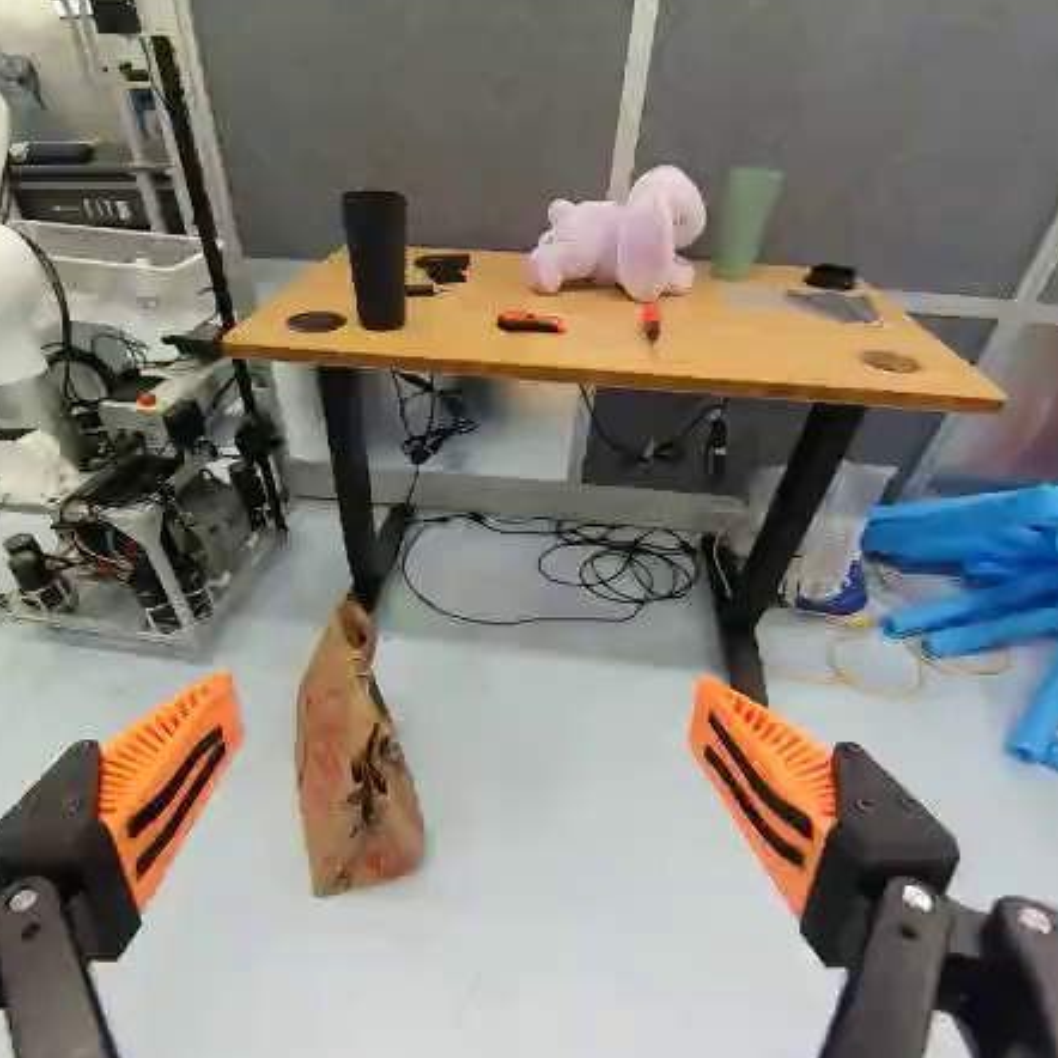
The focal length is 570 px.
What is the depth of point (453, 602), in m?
1.424
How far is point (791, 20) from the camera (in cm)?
94.1
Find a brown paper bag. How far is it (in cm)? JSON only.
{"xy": [353, 779], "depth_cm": 78.4}
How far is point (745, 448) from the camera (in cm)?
144.3
